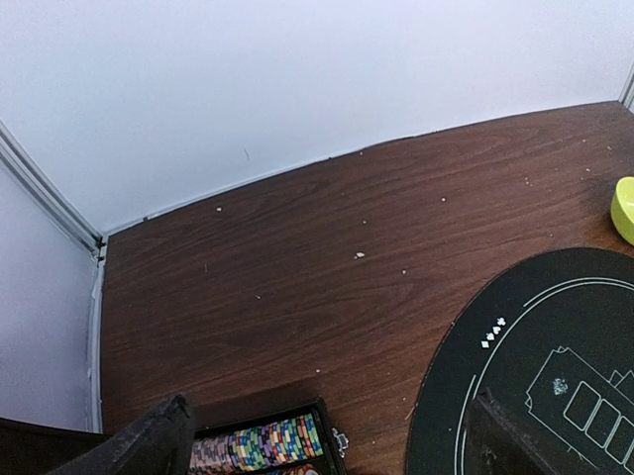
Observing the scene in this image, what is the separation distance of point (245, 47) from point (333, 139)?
0.624ft

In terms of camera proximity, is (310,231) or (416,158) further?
(416,158)

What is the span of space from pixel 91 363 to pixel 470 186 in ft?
1.97

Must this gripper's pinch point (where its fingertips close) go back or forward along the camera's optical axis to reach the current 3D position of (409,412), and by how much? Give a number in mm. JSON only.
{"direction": "forward", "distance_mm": 190}

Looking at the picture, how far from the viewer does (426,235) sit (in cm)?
39.1

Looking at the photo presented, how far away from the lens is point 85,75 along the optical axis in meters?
0.29

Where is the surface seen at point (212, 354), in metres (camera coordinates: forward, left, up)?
(0.340, 0.125, -0.118)

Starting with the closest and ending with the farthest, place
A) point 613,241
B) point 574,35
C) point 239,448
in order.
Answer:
point 239,448, point 613,241, point 574,35

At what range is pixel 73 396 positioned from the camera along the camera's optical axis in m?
0.33

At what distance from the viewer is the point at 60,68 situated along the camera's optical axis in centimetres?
26.9

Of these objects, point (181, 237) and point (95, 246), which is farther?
point (95, 246)

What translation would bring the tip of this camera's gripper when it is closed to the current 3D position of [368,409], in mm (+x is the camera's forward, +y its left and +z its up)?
(198, -39, -102)

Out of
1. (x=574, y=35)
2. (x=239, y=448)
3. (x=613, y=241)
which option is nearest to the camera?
(x=239, y=448)

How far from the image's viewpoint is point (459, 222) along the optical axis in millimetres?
394

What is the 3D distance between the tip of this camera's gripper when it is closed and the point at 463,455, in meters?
0.24

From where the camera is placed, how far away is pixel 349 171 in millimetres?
466

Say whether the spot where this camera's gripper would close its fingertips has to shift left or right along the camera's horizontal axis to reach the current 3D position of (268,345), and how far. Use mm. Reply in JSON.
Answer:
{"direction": "left", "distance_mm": 62}

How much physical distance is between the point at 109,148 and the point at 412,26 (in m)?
0.44

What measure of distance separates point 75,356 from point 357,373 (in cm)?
39.3

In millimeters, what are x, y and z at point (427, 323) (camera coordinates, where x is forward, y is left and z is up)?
(331, -105, -79)

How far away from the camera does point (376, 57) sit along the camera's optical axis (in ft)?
1.27

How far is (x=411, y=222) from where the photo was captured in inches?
15.91

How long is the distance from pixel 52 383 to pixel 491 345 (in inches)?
20.66

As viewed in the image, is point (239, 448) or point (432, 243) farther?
point (432, 243)

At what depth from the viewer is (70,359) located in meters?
0.35

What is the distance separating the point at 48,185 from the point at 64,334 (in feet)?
0.72

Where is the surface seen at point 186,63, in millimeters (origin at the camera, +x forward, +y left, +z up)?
(331, 166, 218)
